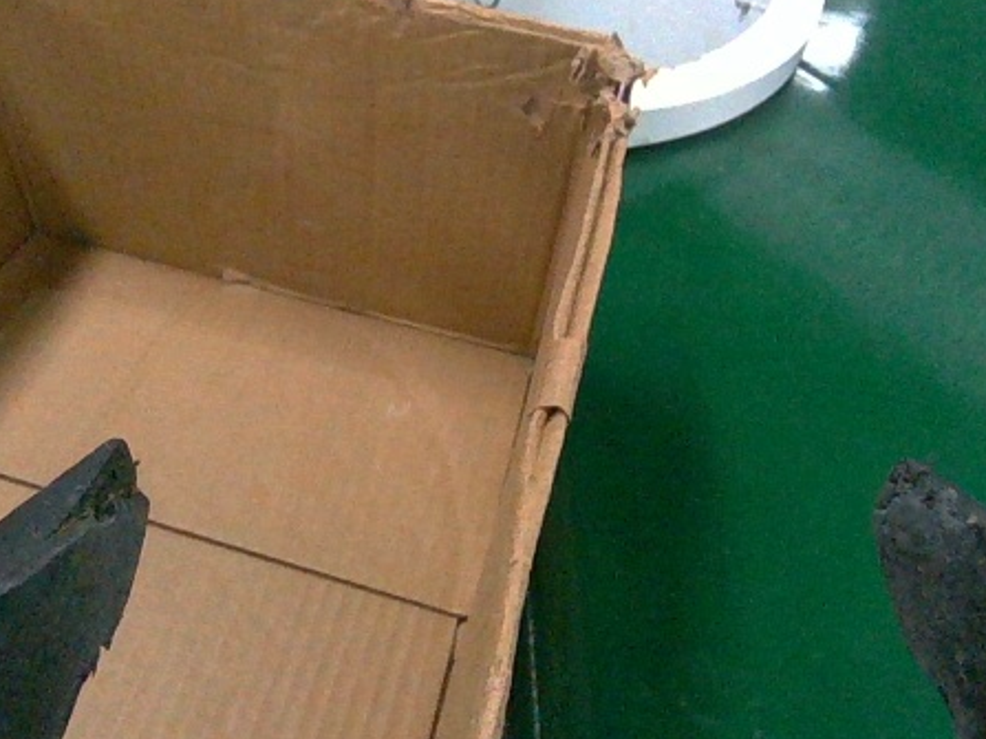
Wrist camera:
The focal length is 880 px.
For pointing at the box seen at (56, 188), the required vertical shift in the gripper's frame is down.
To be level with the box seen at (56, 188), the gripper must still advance 0.351 meters.
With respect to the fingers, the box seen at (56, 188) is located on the left.
